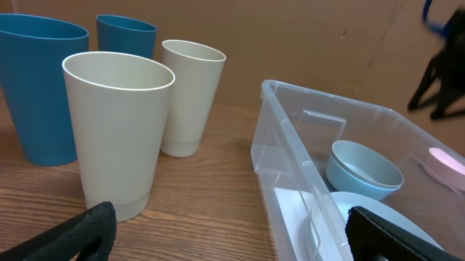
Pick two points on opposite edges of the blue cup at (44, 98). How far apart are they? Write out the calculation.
True size: about 18.0 cm
Opposite edges: (44, 17), (44, 165)
Size in pixels = 165 - 17 = 148 px
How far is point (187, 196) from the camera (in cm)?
31.9
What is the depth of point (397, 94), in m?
0.630
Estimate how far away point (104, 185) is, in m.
0.231
